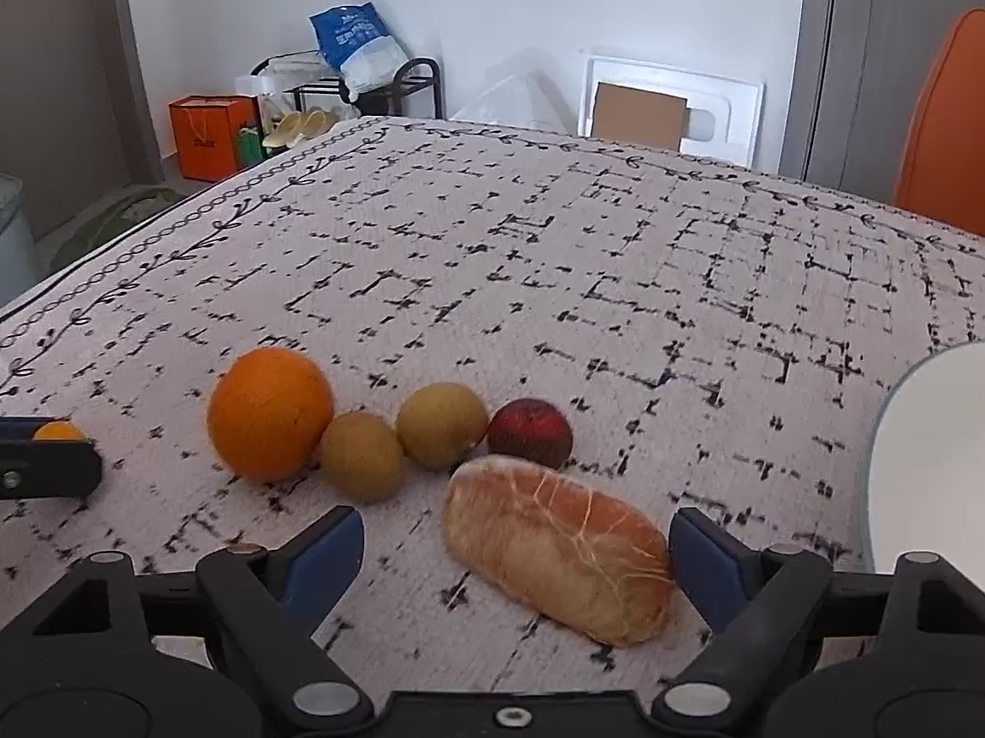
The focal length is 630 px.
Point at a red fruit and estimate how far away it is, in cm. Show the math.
Pixel: (526, 427)
Edge pixels: (492, 420), (572, 441)
Span in pixels = √((572 − 492)² + (441 − 420)²) = 83 px
Real span ≈ 2.5 cm
Depth = focal length × real span ÷ span in pixels = 630 × 2.5 ÷ 83 = 19.0 cm
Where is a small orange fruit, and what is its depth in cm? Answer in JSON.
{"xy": [55, 432], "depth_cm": 17.6}
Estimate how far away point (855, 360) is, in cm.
22.9
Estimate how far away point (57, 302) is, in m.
0.277
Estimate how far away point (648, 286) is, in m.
0.268
